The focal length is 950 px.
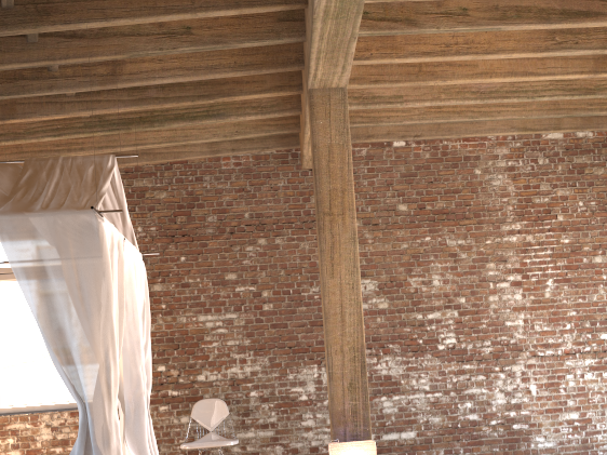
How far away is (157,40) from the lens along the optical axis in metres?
6.93

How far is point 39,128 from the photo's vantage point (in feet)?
28.2

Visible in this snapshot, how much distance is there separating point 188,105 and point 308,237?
1895mm

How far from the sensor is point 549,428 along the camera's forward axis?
944 centimetres

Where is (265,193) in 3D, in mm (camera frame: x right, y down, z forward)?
(-384, -329, 9807)

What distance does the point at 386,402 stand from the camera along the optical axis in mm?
9450

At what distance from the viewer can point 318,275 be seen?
9.67 metres

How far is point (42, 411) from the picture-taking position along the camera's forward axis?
9.48 m

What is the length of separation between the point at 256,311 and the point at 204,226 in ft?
3.29

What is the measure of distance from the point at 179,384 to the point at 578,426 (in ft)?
13.4

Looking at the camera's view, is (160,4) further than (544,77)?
No

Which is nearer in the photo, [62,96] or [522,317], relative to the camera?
[62,96]

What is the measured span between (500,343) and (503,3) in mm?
3813

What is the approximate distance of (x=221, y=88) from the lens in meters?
8.10

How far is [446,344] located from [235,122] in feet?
9.92

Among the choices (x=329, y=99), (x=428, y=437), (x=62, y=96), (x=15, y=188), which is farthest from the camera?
(x=428, y=437)

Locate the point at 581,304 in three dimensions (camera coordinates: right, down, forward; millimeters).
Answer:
(2880, 783, 9667)

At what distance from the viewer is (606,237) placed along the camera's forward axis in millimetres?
9800

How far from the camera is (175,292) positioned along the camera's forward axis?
9614 millimetres

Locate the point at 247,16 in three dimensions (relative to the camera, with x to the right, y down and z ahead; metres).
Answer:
(-0.39, -1.47, 6.97)

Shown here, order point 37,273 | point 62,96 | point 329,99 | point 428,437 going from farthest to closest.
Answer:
1. point 428,437
2. point 62,96
3. point 329,99
4. point 37,273

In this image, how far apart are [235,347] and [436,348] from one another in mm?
2029

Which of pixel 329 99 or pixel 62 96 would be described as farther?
pixel 62 96
